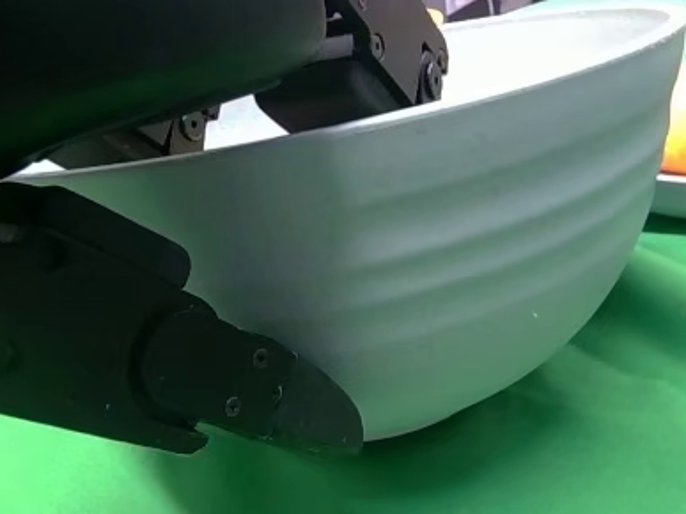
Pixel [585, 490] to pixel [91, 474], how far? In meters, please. 0.147
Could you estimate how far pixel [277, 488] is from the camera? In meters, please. 0.196
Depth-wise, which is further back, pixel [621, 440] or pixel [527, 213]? pixel [621, 440]
